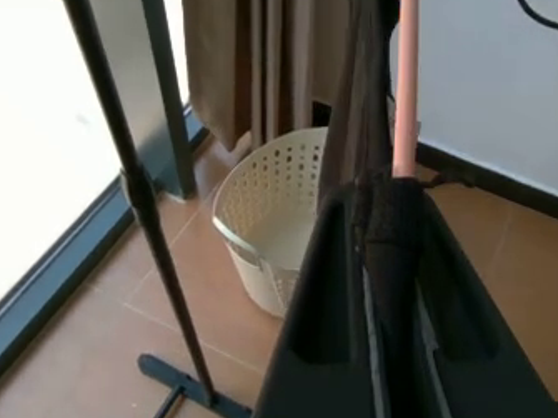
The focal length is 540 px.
range to the spot at (99, 192) (m) ... 1.6
the spot at (149, 72) distance to camera (m) ... 1.3
closest to lens, the spot at (295, 115) or the spot at (44, 4) ... spot at (44, 4)
direct distance the spot at (487, 149)–the spot at (432, 95) (m) ... 0.2
depth reading for the spot at (527, 94) (m) ... 1.3
the spot at (487, 149) camera depth (m) ... 1.5
